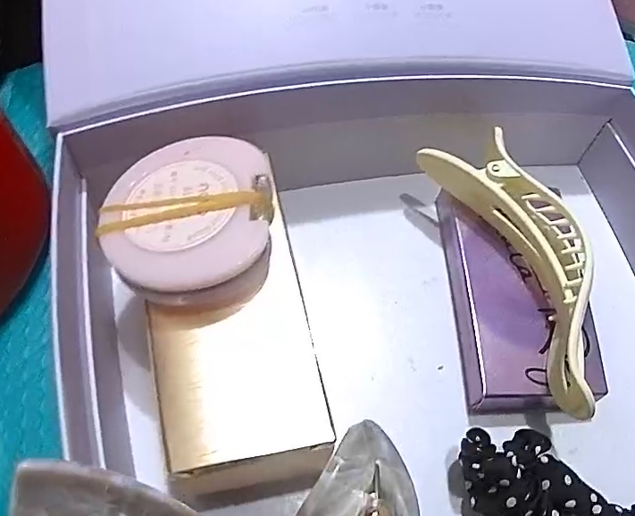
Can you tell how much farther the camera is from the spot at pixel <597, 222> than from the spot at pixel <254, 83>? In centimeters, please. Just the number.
5.5
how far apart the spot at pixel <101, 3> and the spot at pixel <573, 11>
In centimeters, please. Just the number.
17.6
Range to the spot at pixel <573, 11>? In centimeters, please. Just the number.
19.3
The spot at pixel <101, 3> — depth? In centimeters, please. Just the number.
16.3
